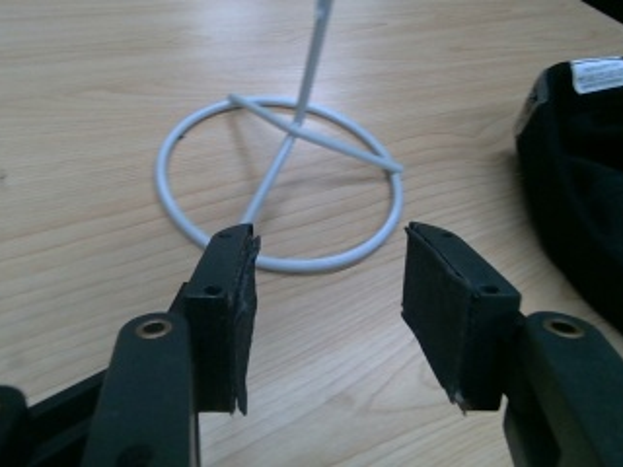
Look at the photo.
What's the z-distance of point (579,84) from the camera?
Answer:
Roughly 254 mm.
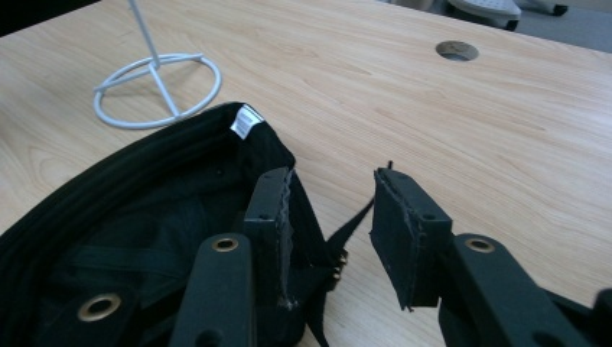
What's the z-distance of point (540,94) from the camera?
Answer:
Roughly 318 mm.
